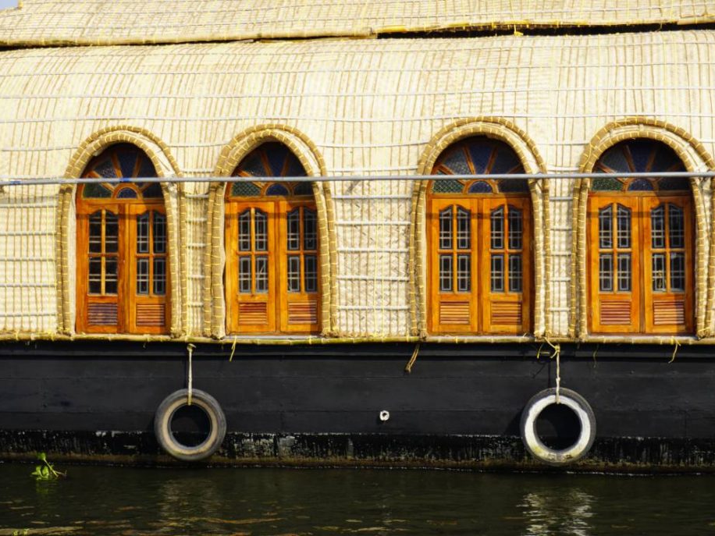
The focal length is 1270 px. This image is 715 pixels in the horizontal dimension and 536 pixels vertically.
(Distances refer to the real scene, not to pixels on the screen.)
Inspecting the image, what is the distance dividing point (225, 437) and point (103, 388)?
1.28 meters

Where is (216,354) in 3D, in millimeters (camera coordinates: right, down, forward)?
(-1318, 810, 11910)

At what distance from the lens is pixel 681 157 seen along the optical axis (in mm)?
11179

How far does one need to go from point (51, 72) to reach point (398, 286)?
4140 mm

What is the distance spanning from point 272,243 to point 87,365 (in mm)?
2116

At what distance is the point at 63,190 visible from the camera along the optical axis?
39.9 ft

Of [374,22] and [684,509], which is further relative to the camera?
[374,22]

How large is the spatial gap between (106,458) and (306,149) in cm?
352

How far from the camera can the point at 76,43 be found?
1363 centimetres

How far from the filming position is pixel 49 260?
12238 mm

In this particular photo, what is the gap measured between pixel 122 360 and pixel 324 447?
209cm

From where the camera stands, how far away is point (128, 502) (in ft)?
35.4

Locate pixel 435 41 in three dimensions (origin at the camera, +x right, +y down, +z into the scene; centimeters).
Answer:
(77, -225, 1262)

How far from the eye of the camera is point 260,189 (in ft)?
39.5

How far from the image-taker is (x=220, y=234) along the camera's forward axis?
11.9 m

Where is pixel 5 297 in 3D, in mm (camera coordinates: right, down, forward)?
(-3407, 287, 12370)

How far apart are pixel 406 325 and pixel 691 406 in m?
2.64

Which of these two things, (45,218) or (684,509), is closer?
(684,509)

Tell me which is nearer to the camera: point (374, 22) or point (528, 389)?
point (528, 389)

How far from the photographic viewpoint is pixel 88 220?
12.4 metres

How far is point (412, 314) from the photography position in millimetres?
11611
